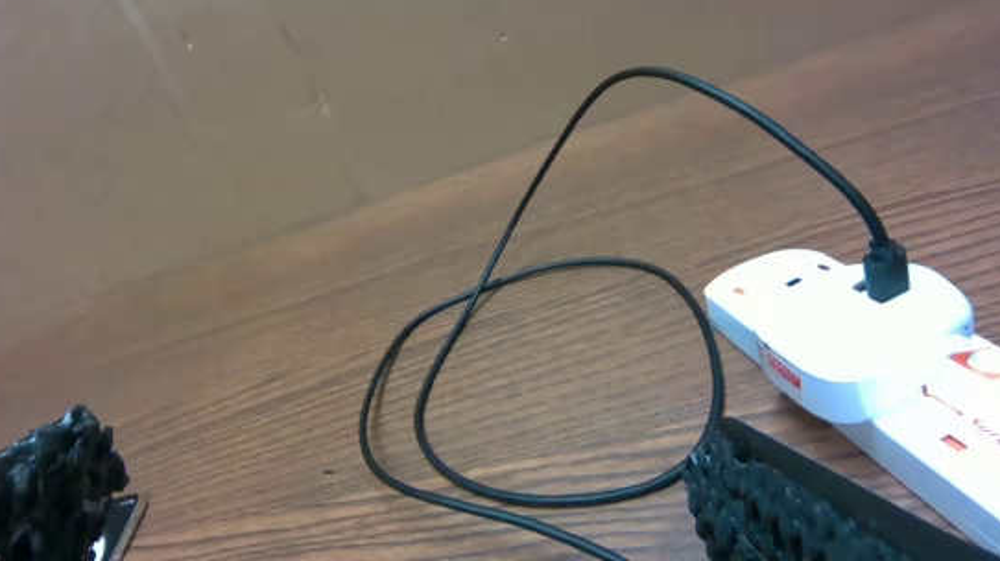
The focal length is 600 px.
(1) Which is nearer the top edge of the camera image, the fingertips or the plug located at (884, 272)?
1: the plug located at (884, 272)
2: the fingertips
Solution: 1
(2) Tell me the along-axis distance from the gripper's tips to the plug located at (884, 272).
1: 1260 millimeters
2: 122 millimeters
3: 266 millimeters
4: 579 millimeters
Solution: 2
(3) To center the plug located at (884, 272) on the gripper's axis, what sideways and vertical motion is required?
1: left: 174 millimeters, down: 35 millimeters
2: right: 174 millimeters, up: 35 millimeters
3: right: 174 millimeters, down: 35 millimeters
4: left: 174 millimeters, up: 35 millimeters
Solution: 3
